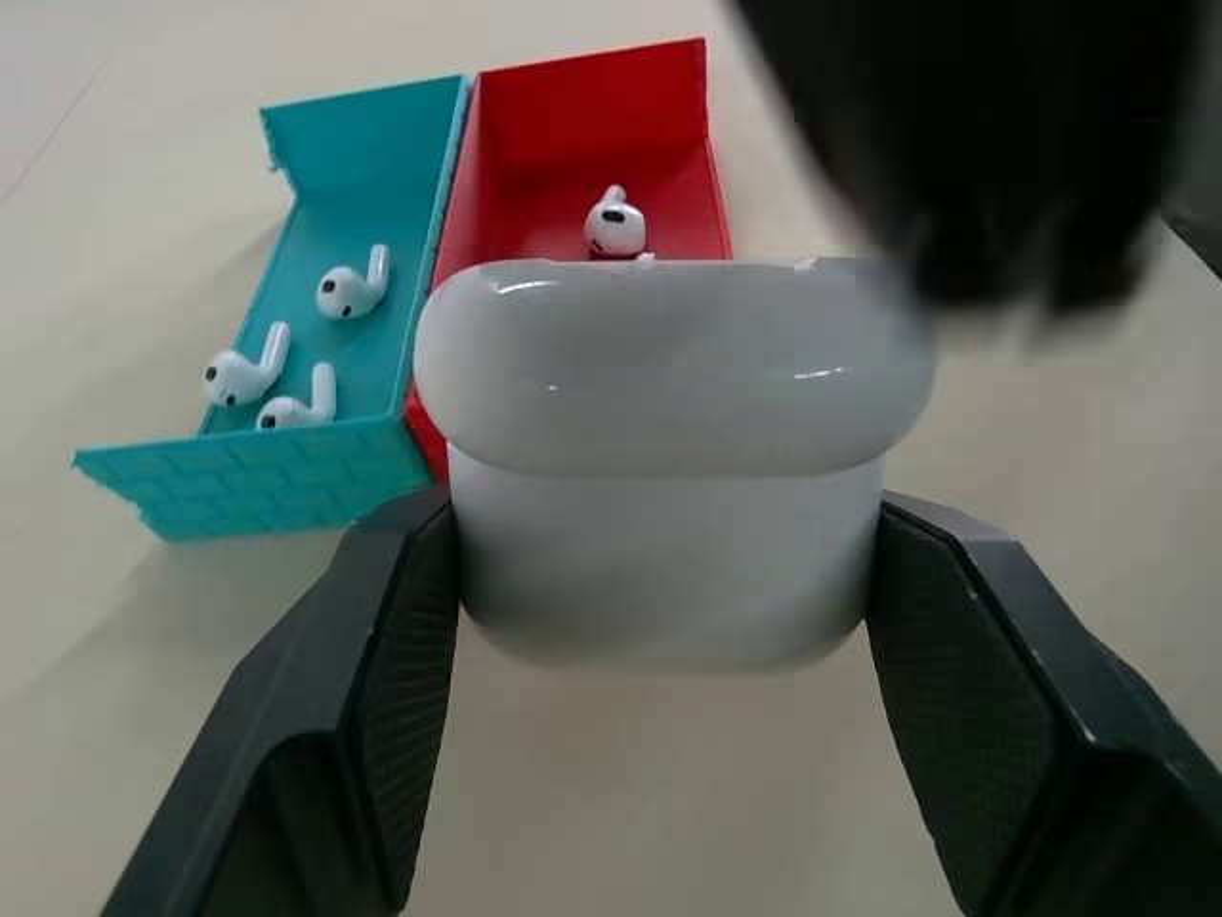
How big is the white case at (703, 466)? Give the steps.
Actual span ~ 4.9 cm
Edges: (449, 466), (883, 466)
Apparent span = 883 - 449 = 434 px
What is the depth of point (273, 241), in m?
0.316
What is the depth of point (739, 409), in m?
0.074
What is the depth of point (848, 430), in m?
0.075
